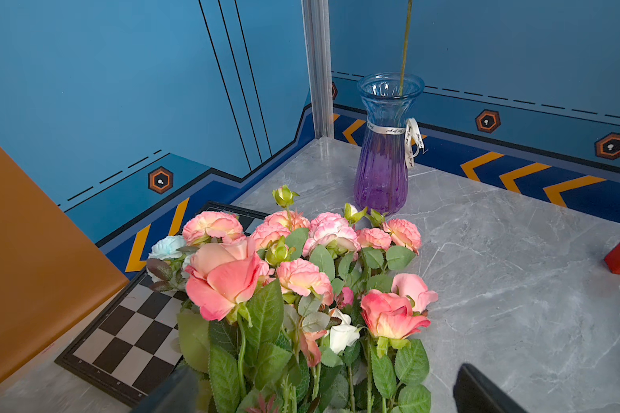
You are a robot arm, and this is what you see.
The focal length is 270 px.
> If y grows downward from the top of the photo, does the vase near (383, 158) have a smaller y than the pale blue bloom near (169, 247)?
Yes.
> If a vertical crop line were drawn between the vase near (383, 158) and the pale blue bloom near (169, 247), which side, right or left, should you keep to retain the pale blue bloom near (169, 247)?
Left.
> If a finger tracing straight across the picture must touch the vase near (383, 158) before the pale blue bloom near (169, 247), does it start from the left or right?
Right.
